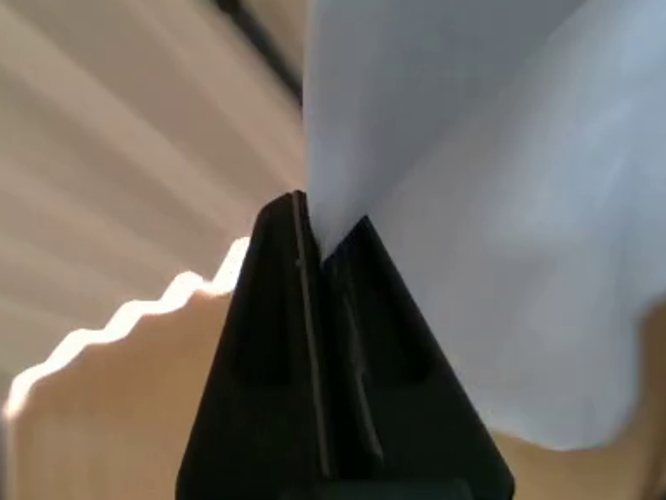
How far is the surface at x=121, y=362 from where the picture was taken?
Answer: 1.30 m
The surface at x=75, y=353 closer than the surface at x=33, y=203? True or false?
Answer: false
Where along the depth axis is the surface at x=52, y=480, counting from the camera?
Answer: 1.27 m
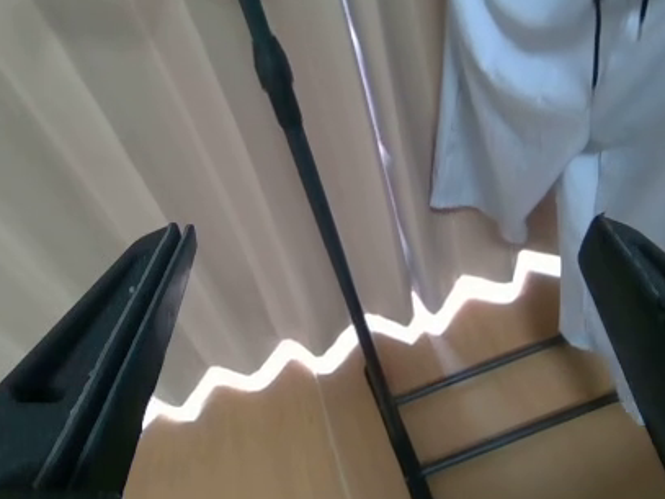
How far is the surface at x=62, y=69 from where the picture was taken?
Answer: 0.64 m
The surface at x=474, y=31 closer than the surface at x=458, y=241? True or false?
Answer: true
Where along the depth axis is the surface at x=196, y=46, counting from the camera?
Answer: 0.65 m
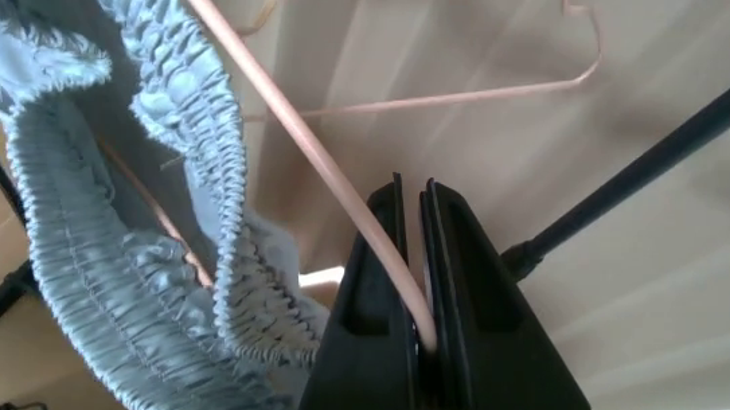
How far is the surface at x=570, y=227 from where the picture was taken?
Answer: 0.35 m
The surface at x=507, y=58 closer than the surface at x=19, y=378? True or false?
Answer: true
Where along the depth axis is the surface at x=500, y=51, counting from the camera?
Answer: 0.51 m
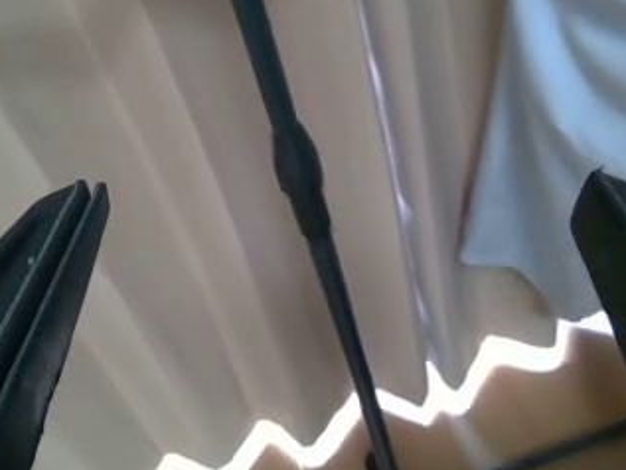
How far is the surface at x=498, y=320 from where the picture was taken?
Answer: 1.00 m
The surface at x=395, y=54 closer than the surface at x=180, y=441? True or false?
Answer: true
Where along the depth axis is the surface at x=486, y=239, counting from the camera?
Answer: 0.84 m
